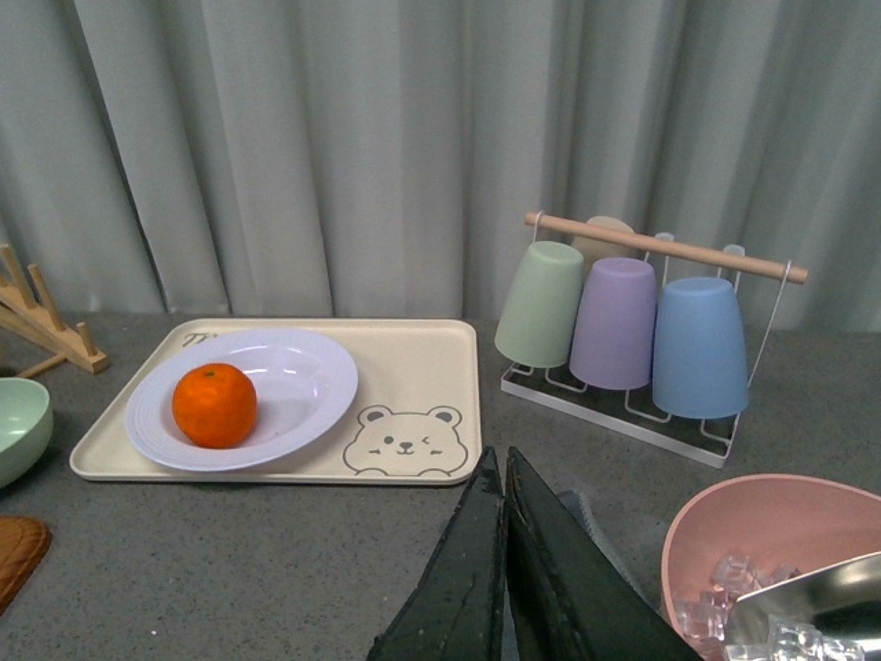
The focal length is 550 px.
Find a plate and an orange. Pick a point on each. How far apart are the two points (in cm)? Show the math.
Plate: at (300, 371), depth: about 63.4 cm
Orange: at (215, 395), depth: about 49.2 cm
Offset in the image plane: about 4.3 cm
Depth offset = 63.4 - 49.2 = 14.2 cm
Distance = sqrt(offset in the image plane^2 + depth offset^2) = sqrt(4.3^2 + 14.2^2) = 14.8 cm
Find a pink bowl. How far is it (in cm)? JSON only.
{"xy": [812, 523], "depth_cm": 36.2}
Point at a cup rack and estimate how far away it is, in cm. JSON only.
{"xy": [628, 412], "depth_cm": 56.0}
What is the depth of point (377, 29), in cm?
55.0
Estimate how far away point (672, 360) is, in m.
0.468
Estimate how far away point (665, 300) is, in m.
0.470
